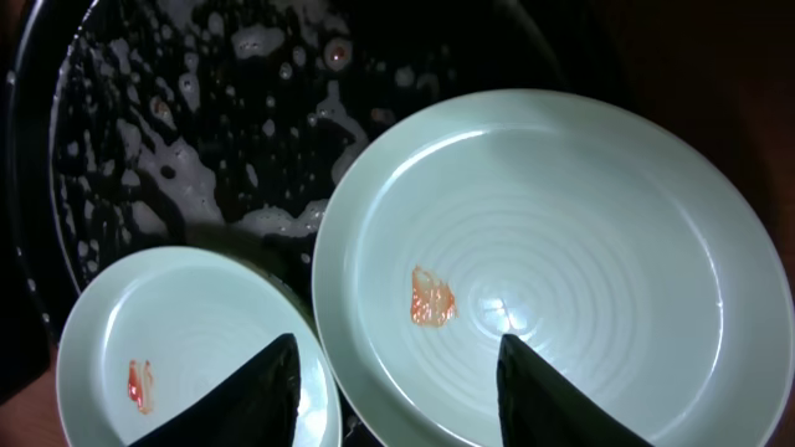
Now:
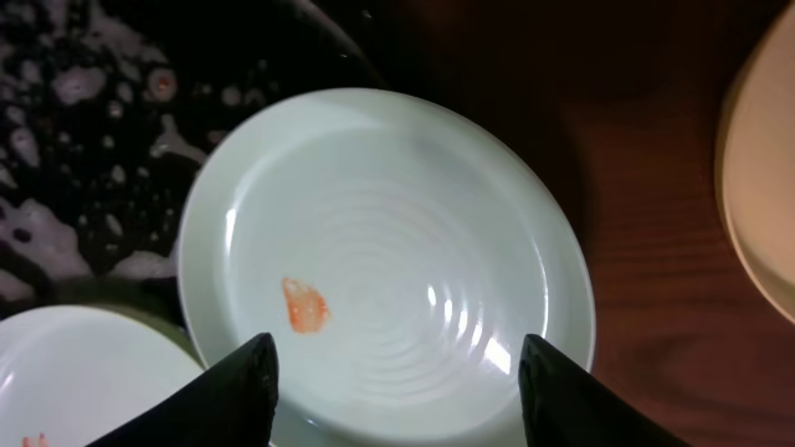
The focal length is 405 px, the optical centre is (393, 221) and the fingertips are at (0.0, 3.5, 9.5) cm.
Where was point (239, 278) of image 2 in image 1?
[368, 263]
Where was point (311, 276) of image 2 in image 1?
[445, 271]
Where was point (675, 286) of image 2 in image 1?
out of view
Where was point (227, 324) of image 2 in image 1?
[349, 306]
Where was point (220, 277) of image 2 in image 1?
[350, 261]
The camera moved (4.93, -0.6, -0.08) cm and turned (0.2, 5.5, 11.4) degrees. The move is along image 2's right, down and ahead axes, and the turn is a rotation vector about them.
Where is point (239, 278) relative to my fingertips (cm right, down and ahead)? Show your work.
In image 1: (368, 263)
Lens distortion: small
With the camera's turn undone = (368, 263) rotated by (-0.2, -5.5, -11.4) degrees = (338, 273)
Parallax in x = 338 - 239 = 99 px
Pixels from centre = 338 - 393 = -55 px
Depth = (focal length * move right - pixels from centre * move ahead) / parallax = (405 * 4.93 - (-55) * (-0.08)) / 99 = (1996.65 - 4.4) / 99 = 1992.25 / 99 = 20.1 cm
Right of the camera = (x - centre x) * depth / focal length = (239 - 393) * 20.1 / 405 = -7.6 cm
Down from the camera = (y - centre y) * depth / focal length = (278 - 221) * 20.1 / 405 = 2.8 cm
From the fingertips = (right, down, depth) - fingertips = (-7.6, 2.8, 20.1) - (0.0, 3.5, 9.5) = (-7.6, -0.7, 10.6) cm
If I closed now, would that point be between the fingertips? no
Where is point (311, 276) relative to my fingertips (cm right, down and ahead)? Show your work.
In image 1: (445, 271)
Lens distortion: small
With the camera's turn undone = (445, 271) rotated by (-0.2, -5.5, -11.4) degrees = (415, 265)
Parallax in x = 415 - 311 = 104 px
Pixels from centre = 415 - 393 = 22 px
Depth = (focal length * move right - pixels from centre * move ahead) / parallax = (405 * 4.93 - 22 * (-0.08)) / 104 = (1996.65 - (-1.76)) / 104 = 1998.41 / 104 = 19.2 cm
Right of the camera = (x - centre x) * depth / focal length = (311 - 393) * 19.2 / 405 = -3.9 cm
Down from the camera = (y - centre y) * depth / focal length = (276 - 221) * 19.2 / 405 = 2.6 cm
From the fingertips = (right, down, depth) - fingertips = (-3.9, 2.6, 19.2) - (0.0, 3.5, 9.5) = (-3.9, -0.9, 9.7) cm
If I closed now, would that point be between the fingertips? no
